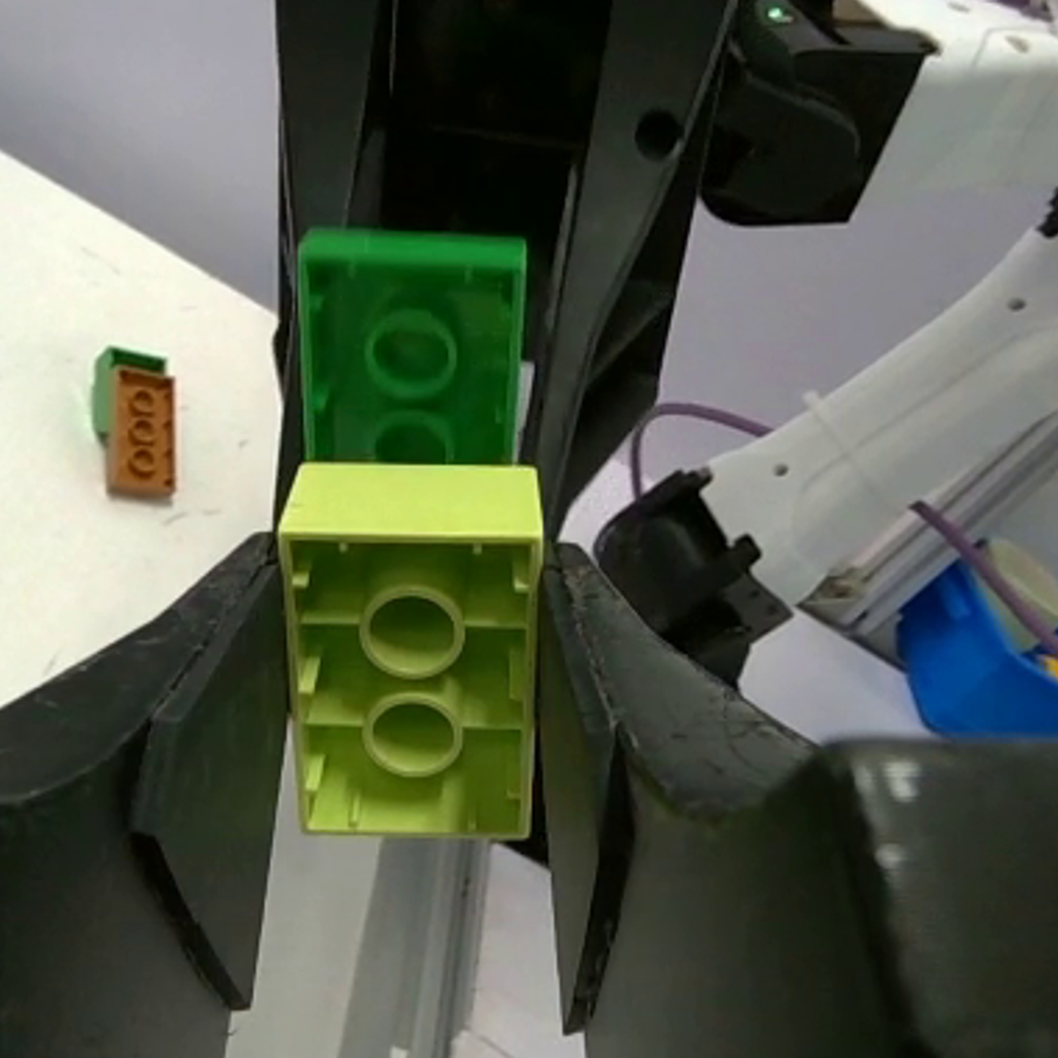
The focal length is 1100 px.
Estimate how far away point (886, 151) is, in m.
0.322
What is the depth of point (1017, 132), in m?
0.346
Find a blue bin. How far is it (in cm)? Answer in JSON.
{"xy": [973, 689], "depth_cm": 77.1}
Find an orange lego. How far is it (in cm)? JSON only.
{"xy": [146, 410], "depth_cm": 54.7}
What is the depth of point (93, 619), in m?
0.465
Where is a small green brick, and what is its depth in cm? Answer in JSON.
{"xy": [410, 563], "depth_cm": 13.9}
